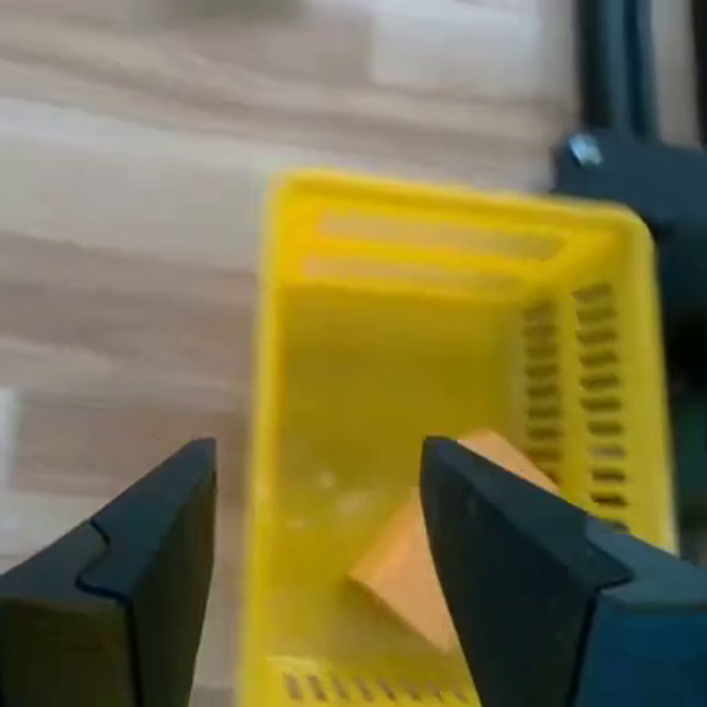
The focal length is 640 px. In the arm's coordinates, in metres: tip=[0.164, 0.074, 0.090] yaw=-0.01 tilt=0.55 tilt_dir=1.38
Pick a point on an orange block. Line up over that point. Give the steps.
Orange block: pixel (395, 572)
Where the gripper would land: (284, 465)
Gap right in the image: about 0.035 m
Gap up in the image: about -0.030 m
Image right, in the arm's axes = (cos(yaw), sin(yaw)) = (cos(-0.01), sin(-0.01)) = (1.000, -0.010)
Image up, in the arm's axes = (-sin(yaw), cos(yaw)) = (0.010, 1.000)
Move = gap right * image right + gap up * image up = 0.035 * (1.000, -0.010) + (-0.030) * (0.010, 1.000) = (0.035, -0.030) m
Goal = tip + move = (0.164, 0.074) + (0.035, -0.030) = (0.199, 0.044) m
Length of the move = sqrt(0.035^2 + (-0.030)^2) = 0.046 m
Lined up before moving (within 0.02 m)? 0.046 >= 0.02, so no
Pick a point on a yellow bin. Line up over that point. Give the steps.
Yellow bin: pixel (460, 315)
Where the gripper would land: (284, 465)
Gap right in the image: about 0.073 m
Gap up in the image: about 0.055 m
Image right, in the arm's axes = (cos(yaw), sin(yaw)) = (cos(-0.01), sin(-0.01)) = (1.000, -0.010)
Image up, in the arm's axes = (-sin(yaw), cos(yaw)) = (0.010, 1.000)
Move = gap right * image right + gap up * image up = 0.073 * (1.000, -0.010) + 0.055 * (0.010, 1.000) = (0.074, 0.054) m
Goal = tip + move = (0.164, 0.074) + (0.074, 0.054) = (0.238, 0.128) m
Length of the move = sqrt(0.074^2 + 0.054^2) = 0.092 m
Lined up before moving (within 0.02 m)? 0.092 >= 0.02, so no
